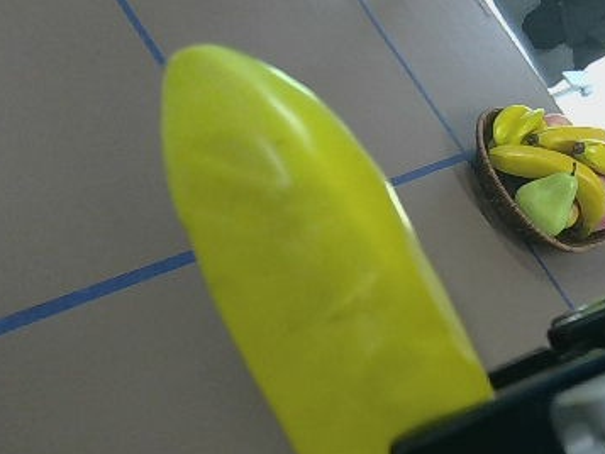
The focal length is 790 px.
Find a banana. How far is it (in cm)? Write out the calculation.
Location: (327, 292)
Opposite edges: (279, 418), (468, 340)
Span in pixels = √((468 − 279)² + (418 − 340)²) = 204 px
Physical span ≈ 4.0 cm
Distance from the camera = focal length × physical span ÷ span in pixels = 790 × 4.0 ÷ 204 = 15.5 cm
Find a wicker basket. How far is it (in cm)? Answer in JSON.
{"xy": [497, 185], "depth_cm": 98.3}
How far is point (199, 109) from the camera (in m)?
0.162
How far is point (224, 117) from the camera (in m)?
0.159
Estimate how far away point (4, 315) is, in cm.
49.9
